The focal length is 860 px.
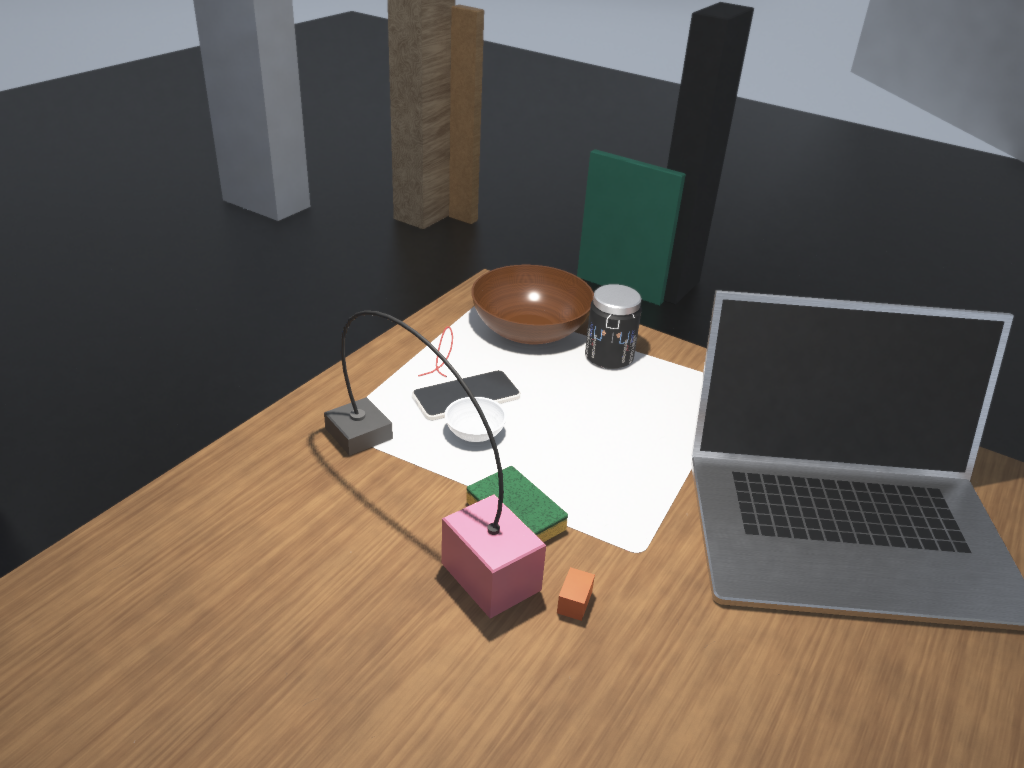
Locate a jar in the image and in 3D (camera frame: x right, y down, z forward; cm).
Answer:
[613,326], at (14.8, -8.4, 125.6)

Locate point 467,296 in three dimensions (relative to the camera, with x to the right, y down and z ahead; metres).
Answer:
(-0.076, -0.149, 1.467)

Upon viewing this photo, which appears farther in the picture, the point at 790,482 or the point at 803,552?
the point at 790,482

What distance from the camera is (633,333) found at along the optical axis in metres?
1.27

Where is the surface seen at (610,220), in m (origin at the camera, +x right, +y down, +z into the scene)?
(0.361, -0.599, 3.159)

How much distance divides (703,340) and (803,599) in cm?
216.0

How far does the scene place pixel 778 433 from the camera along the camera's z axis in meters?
1.11

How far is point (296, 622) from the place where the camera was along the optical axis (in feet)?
2.93

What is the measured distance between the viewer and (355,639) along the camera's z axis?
2.883 ft

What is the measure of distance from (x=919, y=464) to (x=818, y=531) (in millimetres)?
200

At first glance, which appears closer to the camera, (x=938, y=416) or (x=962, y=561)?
(x=962, y=561)

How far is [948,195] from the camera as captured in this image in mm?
4277

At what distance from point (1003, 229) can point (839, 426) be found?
3.49 meters

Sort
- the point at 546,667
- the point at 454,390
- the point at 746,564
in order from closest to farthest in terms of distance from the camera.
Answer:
1. the point at 546,667
2. the point at 746,564
3. the point at 454,390

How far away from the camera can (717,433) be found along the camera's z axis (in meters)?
1.11

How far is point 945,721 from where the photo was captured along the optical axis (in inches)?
32.92

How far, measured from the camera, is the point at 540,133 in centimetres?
470.9

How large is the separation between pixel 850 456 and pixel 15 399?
7.841ft
